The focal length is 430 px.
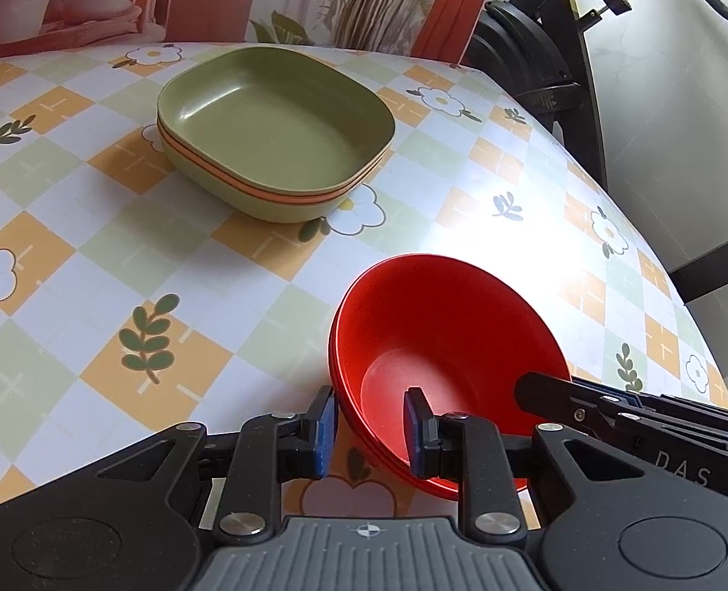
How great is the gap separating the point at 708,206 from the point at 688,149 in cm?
13.3

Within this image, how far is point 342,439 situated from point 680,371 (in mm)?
341

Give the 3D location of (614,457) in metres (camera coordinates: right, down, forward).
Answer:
(0.052, 0.034, 0.075)

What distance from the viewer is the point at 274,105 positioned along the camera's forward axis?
0.309 meters

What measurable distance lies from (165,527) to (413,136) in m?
0.374

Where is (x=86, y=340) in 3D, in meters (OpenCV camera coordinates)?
(-0.137, 0.022, 0.182)

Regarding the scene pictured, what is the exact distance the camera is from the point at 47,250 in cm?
19.7

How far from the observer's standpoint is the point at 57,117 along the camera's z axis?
0.252 m

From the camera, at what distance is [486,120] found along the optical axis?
452mm

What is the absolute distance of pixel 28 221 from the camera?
201 millimetres

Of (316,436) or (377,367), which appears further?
(377,367)

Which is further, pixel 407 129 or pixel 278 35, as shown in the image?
pixel 278 35

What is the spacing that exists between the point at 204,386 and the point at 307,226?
0.406 feet

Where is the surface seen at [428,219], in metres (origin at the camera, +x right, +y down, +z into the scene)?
(0.047, -0.056, 0.315)

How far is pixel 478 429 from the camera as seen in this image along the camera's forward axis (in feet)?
0.316

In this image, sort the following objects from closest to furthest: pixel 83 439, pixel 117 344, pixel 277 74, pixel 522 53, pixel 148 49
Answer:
pixel 83 439 < pixel 117 344 < pixel 277 74 < pixel 148 49 < pixel 522 53

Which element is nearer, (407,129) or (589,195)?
(407,129)

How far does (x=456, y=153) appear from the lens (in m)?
0.384

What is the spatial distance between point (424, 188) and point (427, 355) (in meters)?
0.165

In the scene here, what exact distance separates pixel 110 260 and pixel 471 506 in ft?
0.725

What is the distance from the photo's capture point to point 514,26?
2.193ft

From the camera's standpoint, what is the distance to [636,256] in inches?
16.19

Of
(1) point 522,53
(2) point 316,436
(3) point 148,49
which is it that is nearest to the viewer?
(2) point 316,436
